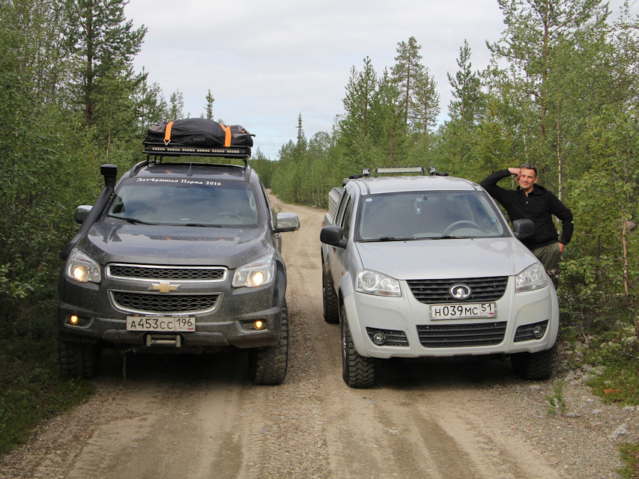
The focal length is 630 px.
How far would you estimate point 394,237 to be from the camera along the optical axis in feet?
22.3

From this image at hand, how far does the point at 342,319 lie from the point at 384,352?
0.85 m

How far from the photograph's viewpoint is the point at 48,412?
5176mm

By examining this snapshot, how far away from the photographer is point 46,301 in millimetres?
8453

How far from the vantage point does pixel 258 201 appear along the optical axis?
7.19m

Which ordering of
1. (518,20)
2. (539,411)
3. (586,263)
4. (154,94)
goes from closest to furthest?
(539,411), (586,263), (518,20), (154,94)

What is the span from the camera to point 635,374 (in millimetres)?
5986

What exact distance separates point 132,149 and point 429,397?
2110 centimetres

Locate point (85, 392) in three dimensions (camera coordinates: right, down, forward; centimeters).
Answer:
(-216, 142, 577)

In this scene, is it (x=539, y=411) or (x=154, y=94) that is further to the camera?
(x=154, y=94)

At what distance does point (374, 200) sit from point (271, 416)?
3.03m

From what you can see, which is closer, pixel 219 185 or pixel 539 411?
pixel 539 411

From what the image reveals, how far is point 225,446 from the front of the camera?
4.62 metres

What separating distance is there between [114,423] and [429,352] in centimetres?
279

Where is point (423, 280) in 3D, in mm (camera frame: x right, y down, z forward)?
(950, 373, 5748)

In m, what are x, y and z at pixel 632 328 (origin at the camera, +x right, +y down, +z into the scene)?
(3.41, 0.98, 6.90)

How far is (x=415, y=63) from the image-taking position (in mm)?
57818

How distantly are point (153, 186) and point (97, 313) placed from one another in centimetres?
209

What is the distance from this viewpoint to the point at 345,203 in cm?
867

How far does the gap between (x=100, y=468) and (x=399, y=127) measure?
128ft

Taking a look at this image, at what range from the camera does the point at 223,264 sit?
5.64m

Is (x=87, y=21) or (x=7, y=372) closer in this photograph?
(x=7, y=372)

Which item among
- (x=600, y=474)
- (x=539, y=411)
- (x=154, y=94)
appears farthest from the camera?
(x=154, y=94)
